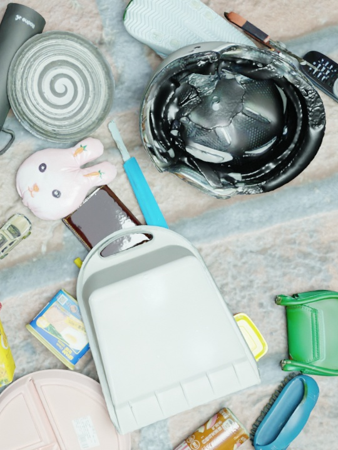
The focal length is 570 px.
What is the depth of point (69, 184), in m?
0.900
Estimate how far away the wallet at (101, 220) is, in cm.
93.7
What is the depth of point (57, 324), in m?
0.877
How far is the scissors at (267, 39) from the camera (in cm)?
87.3
